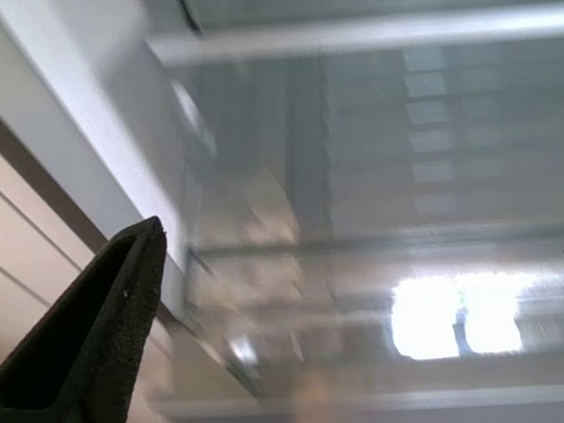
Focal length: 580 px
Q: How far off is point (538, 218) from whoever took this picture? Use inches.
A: 13.7 inches
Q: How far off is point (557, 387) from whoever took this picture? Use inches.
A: 13.6 inches
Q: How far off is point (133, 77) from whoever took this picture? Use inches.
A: 8.8 inches
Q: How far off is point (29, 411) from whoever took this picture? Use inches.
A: 2.9 inches
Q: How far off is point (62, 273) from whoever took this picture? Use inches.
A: 14.8 inches
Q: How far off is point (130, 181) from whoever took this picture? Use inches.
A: 10.6 inches
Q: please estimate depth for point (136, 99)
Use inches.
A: 9.2 inches
